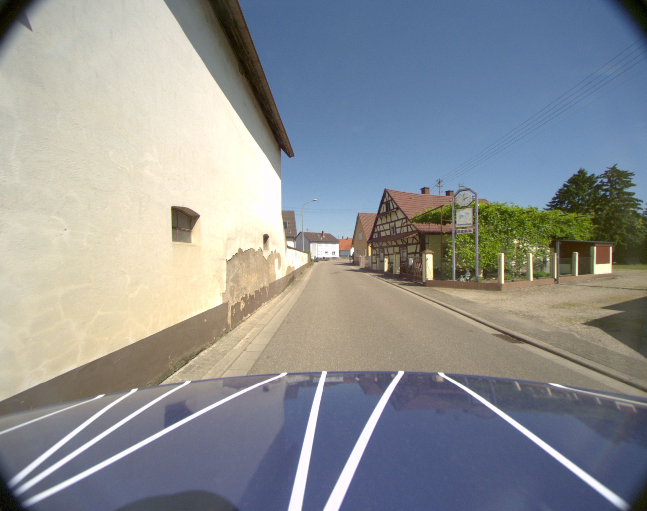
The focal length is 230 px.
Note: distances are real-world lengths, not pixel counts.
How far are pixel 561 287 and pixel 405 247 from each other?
363 inches

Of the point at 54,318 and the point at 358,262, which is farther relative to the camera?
the point at 358,262

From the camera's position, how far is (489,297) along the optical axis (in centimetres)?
844

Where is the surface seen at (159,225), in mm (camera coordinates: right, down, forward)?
(-1942, -386, 2663)

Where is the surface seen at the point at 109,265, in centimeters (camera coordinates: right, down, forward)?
(-195, 6, 206)

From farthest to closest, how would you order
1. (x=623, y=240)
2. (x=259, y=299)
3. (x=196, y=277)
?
(x=623, y=240), (x=259, y=299), (x=196, y=277)

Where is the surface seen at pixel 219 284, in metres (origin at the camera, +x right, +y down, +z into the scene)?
(-1.89, 0.47, 4.05)

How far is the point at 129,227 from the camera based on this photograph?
7.44ft

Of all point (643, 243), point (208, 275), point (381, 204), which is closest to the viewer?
point (208, 275)

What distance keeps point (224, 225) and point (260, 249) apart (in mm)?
2160

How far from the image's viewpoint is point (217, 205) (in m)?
4.03

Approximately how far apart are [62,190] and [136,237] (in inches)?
28.5

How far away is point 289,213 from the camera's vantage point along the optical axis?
129ft

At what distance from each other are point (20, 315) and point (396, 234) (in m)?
19.4

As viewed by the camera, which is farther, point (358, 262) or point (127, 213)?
point (358, 262)

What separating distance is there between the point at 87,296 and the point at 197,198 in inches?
76.8

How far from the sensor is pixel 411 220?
14.3m

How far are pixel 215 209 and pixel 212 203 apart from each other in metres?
0.13

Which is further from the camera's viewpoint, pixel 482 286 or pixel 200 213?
pixel 482 286

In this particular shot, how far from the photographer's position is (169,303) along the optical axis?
280 centimetres

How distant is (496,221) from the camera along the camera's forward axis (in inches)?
464

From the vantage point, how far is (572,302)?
23.9 feet

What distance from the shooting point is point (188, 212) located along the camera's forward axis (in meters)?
3.22
